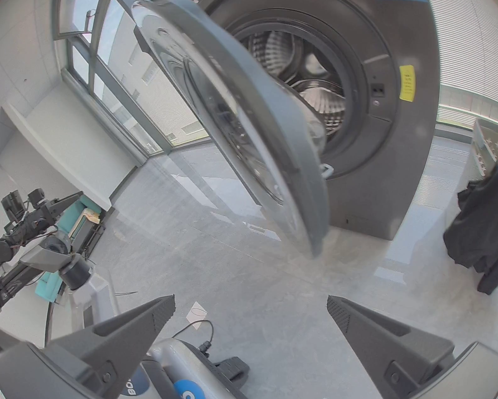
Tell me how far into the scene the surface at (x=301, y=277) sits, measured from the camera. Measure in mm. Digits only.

502

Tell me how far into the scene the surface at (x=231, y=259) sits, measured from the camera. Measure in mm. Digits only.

678

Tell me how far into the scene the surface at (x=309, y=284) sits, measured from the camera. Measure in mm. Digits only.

473

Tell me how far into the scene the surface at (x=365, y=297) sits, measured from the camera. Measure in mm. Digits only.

368

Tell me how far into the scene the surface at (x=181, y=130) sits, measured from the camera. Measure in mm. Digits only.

2009

